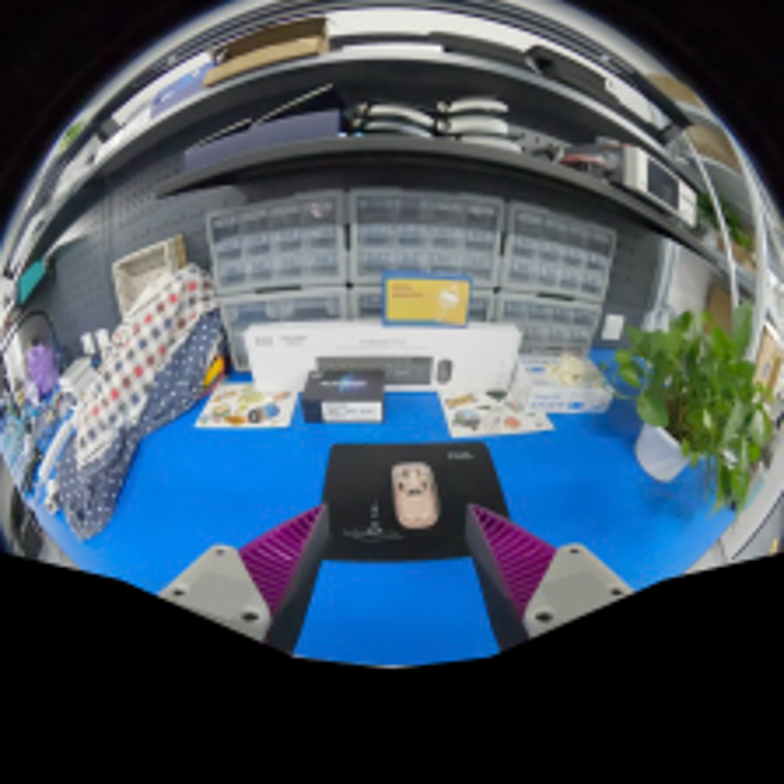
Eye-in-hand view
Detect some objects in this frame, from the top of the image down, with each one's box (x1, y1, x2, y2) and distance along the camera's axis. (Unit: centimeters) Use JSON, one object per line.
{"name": "clear plastic drawer cabinet", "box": [350, 189, 504, 287], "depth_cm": 50.0}
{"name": "clear plastic drawer cabinet", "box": [206, 192, 346, 294], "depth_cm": 50.5}
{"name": "clear plastic drawer cabinet", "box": [500, 203, 616, 301], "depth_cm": 51.9}
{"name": "yellow box", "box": [382, 273, 472, 326], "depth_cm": 51.3}
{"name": "clear plastic drawer cabinet", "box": [220, 287, 350, 371], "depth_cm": 58.1}
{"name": "clear plastic drawer cabinet", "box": [350, 287, 494, 322], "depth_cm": 58.2}
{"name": "clear plastic drawer cabinet", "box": [497, 294, 602, 354], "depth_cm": 62.1}
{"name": "white keyboard box", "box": [245, 322, 522, 392], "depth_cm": 56.9}
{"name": "white tissue box", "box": [511, 357, 612, 413], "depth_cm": 53.8}
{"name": "small black box", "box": [301, 371, 385, 424], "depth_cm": 52.2}
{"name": "sticker sheet", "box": [196, 382, 298, 430], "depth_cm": 57.6}
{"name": "sticker sheet", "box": [441, 392, 553, 438], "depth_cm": 56.9}
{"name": "black mouse pad", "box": [322, 441, 508, 560], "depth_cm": 41.0}
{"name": "pink toy car", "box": [392, 462, 441, 528], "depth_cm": 39.7}

